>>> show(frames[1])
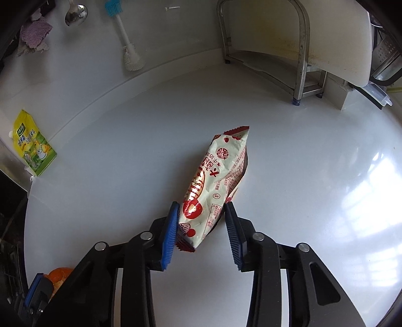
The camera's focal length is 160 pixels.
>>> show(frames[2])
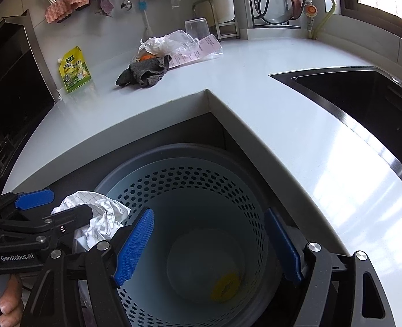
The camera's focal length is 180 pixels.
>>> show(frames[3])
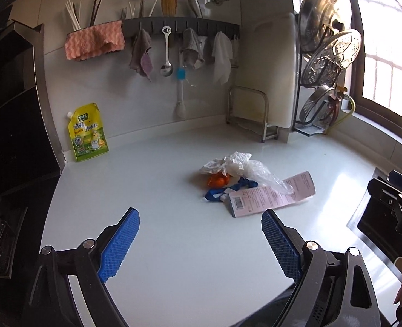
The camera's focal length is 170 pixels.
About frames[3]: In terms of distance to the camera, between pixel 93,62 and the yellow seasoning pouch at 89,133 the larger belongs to the yellow seasoning pouch at 89,133.
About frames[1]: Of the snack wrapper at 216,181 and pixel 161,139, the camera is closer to the snack wrapper at 216,181.
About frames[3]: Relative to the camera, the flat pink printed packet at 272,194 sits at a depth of 31 centimeters.
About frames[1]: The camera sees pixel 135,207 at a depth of 15 centimeters.
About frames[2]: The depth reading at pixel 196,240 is 39 centimeters.
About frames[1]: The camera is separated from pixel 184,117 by 21 centimeters.
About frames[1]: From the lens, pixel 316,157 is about 14 centimeters away.
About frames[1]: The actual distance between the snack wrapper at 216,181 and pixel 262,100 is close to 16 centimeters.
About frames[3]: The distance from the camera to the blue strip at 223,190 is 34 centimeters.
